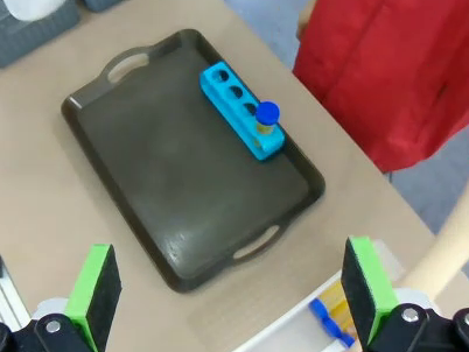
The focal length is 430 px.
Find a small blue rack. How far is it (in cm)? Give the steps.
Location: (222, 86)
Edges: (208, 68), (276, 152)
Apparent span = √((276 − 208)² + (152 − 68)²) = 108 px
Physical span ≈ 17.5 cm
Depth = focal length × physical span / apparent span = 430 × 17.5 / 108 = 69.7 cm
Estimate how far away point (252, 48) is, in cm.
77.6
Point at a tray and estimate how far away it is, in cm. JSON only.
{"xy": [204, 206], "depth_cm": 64.8}
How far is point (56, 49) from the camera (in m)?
0.783
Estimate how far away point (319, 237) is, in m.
0.632
